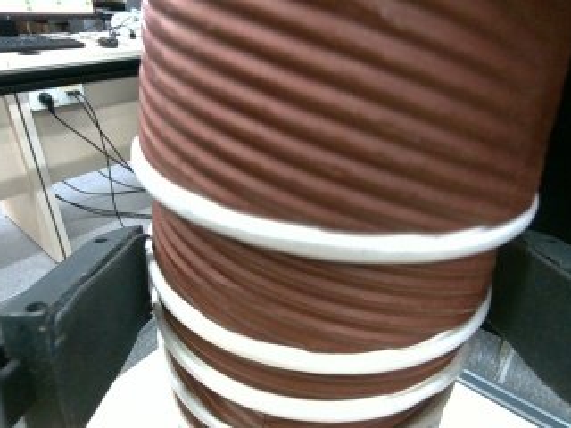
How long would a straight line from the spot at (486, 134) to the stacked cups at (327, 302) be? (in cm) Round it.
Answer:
About 3 centimetres.
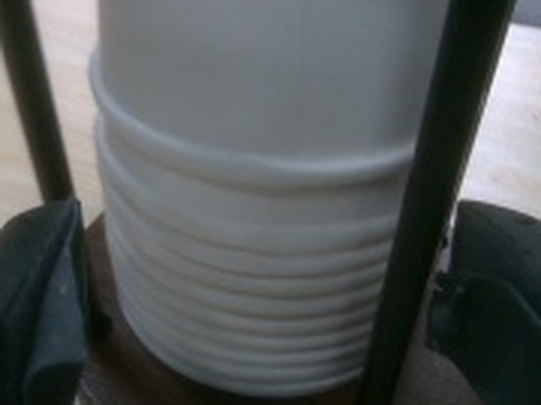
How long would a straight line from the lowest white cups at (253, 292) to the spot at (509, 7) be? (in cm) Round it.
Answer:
About 6 centimetres.
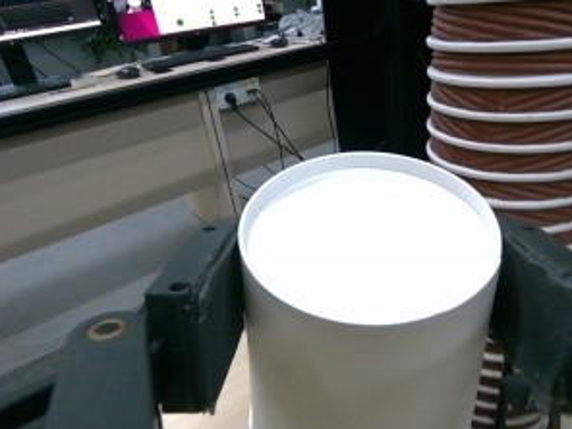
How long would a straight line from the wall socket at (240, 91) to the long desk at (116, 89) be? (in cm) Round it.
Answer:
About 66 centimetres.
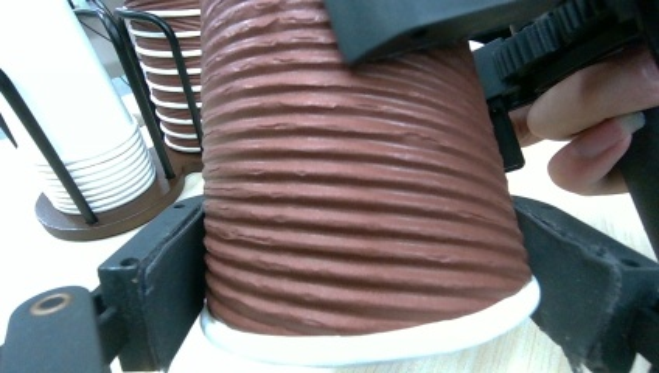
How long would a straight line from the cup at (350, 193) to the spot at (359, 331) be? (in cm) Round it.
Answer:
About 2 centimetres.
